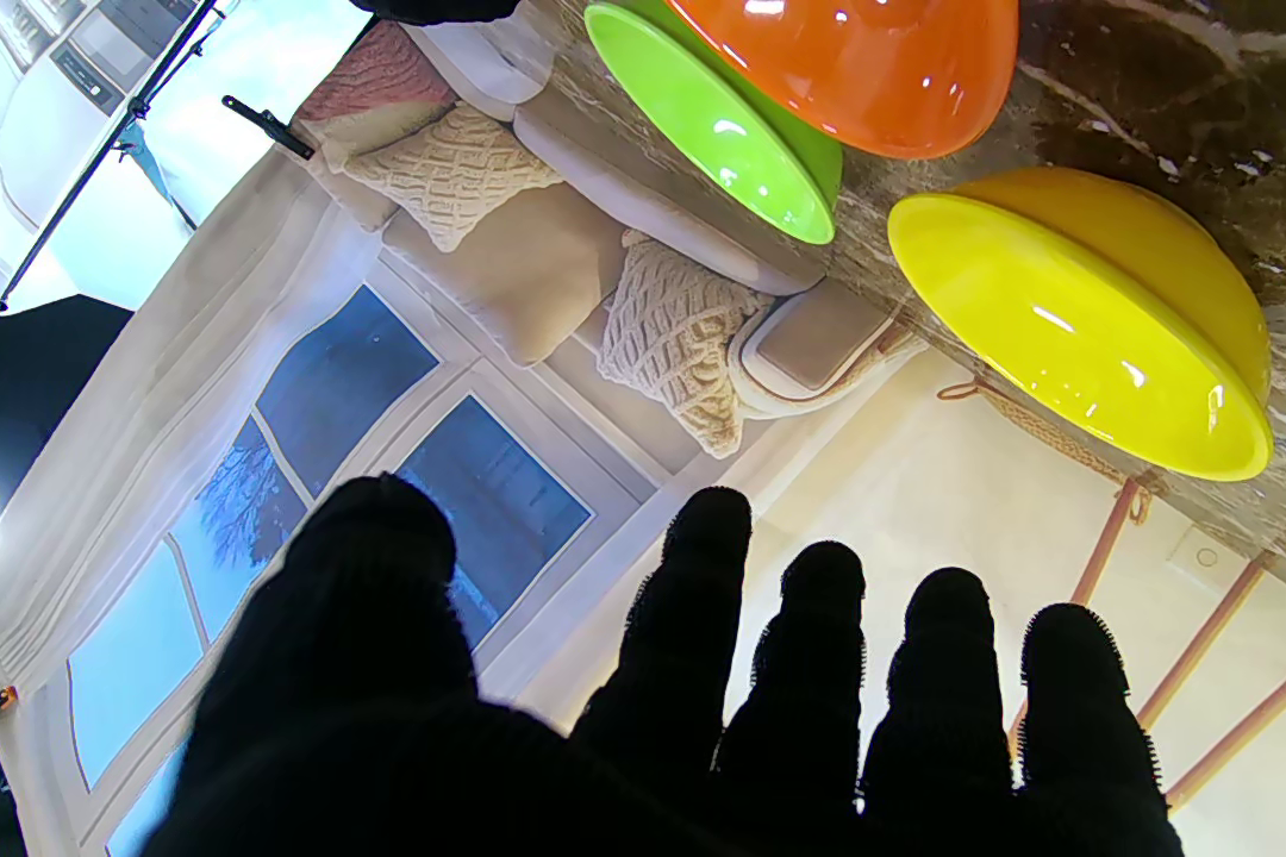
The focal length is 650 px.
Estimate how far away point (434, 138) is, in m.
0.847
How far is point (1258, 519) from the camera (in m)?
0.393
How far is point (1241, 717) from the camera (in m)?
0.449
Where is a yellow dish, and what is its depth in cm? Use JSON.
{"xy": [1021, 275], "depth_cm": 25.7}
